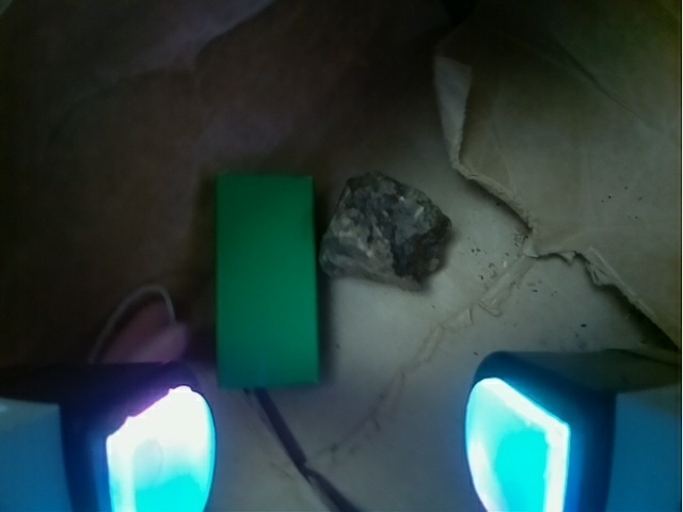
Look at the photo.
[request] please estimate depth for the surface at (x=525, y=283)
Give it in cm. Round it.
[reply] 10 centimeters.
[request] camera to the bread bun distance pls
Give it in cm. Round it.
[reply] Not in frame.
